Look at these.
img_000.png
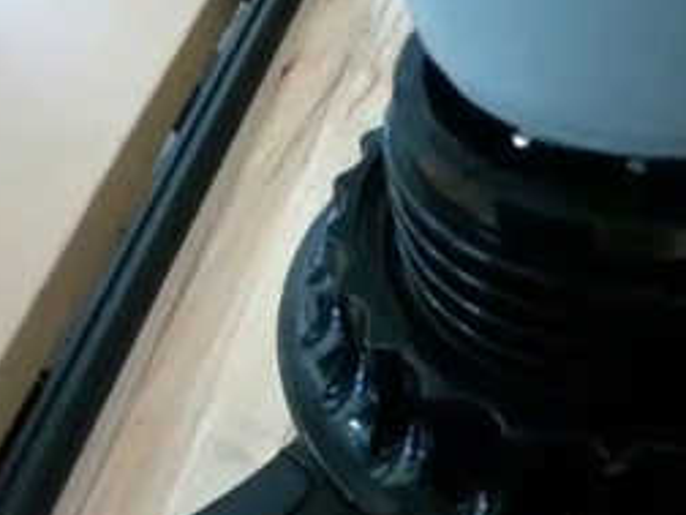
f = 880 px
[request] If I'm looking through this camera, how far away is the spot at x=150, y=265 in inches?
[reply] ~18.8 inches
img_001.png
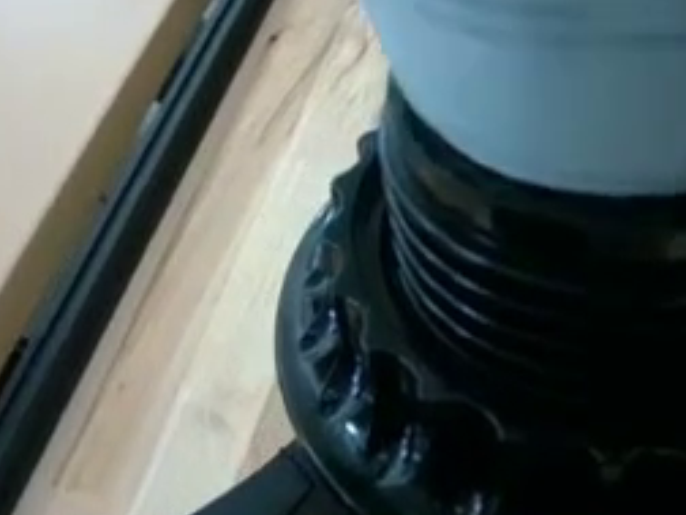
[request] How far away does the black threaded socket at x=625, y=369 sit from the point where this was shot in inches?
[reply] ~2.4 inches
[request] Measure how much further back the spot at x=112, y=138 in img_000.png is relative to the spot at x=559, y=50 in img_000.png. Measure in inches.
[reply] ~20.1 inches
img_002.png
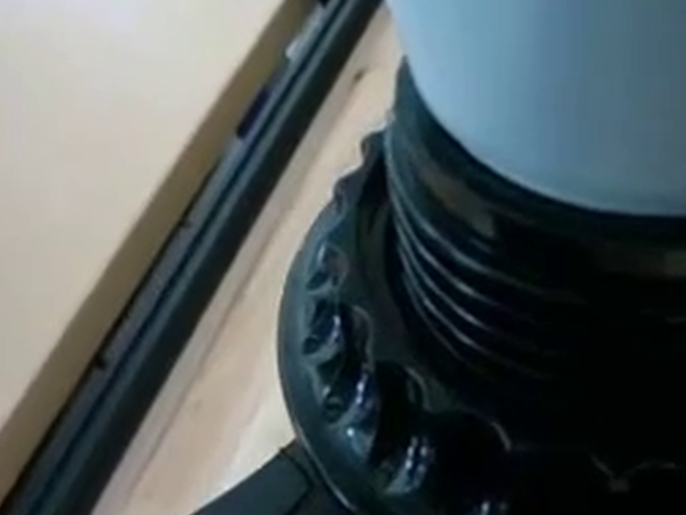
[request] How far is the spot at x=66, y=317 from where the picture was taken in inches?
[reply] ~19.9 inches
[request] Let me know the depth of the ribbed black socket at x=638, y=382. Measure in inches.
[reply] ~2.4 inches
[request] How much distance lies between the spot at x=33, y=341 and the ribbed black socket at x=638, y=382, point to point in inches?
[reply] ~19.0 inches
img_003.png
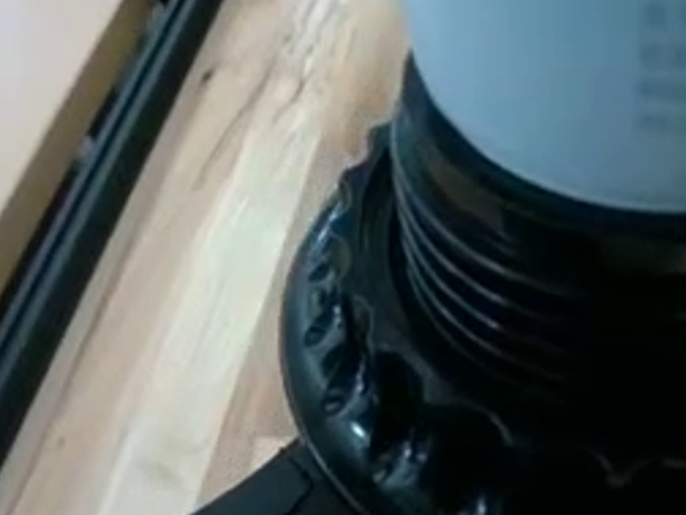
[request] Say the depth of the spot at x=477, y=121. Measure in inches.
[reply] ~2.4 inches
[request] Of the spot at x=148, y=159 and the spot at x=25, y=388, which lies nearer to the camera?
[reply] the spot at x=25, y=388
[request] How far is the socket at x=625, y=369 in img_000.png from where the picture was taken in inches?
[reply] ~2.4 inches
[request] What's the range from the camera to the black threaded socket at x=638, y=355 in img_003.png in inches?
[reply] ~2.4 inches
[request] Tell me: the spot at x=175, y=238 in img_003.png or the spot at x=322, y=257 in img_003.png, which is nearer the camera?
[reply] the spot at x=322, y=257 in img_003.png
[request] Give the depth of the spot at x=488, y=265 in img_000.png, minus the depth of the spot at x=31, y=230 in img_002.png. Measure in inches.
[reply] -20.0 inches
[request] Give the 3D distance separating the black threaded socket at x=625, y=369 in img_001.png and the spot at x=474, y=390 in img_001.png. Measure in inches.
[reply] ~0.5 inches
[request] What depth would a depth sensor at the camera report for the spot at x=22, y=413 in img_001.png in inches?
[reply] ~16.8 inches
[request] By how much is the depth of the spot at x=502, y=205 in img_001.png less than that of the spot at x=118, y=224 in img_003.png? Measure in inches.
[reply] 17.0 inches
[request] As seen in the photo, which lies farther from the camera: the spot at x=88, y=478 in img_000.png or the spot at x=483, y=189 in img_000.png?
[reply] the spot at x=88, y=478 in img_000.png
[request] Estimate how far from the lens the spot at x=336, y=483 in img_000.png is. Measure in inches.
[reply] ~2.8 inches
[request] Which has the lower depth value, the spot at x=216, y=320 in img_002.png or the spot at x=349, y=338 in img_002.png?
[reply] the spot at x=349, y=338 in img_002.png
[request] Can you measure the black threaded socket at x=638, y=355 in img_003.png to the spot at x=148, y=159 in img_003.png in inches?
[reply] ~18.6 inches
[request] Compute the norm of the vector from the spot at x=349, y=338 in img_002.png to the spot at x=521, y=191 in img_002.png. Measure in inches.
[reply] ~0.9 inches
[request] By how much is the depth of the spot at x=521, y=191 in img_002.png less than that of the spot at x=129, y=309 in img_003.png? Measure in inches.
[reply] 15.5 inches
